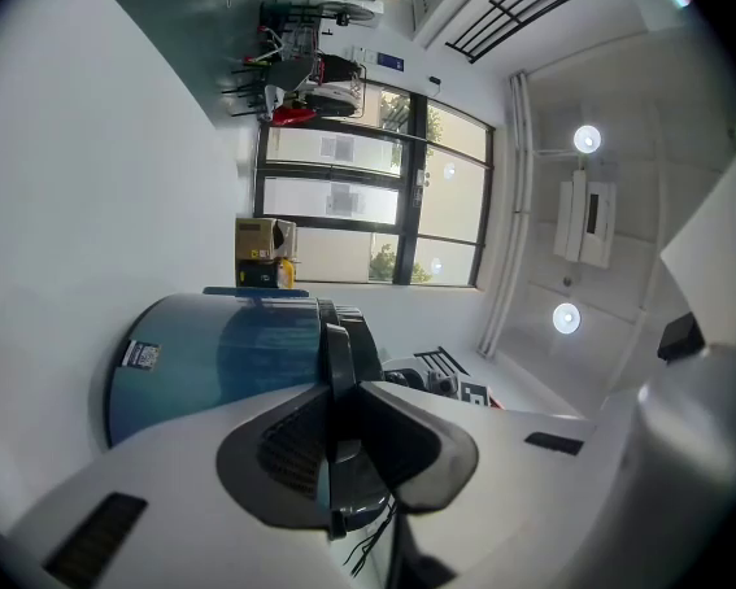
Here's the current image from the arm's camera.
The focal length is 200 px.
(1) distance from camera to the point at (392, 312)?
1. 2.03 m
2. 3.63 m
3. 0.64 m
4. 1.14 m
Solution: 2
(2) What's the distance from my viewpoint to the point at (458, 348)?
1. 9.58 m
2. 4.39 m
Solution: 2
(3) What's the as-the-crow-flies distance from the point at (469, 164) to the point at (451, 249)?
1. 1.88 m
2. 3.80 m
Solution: 1
